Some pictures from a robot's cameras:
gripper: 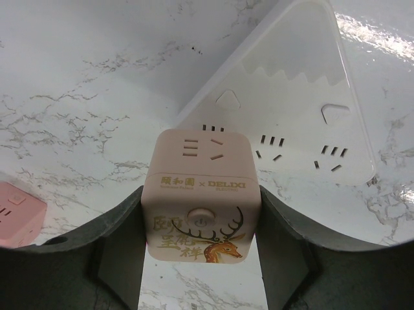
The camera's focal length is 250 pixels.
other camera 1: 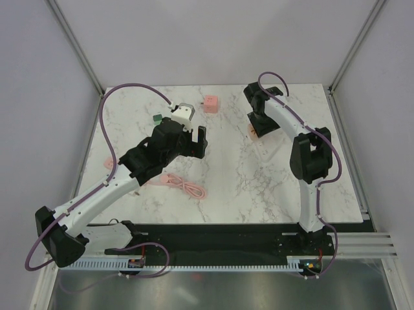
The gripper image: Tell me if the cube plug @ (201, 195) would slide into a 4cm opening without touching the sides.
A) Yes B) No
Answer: B)
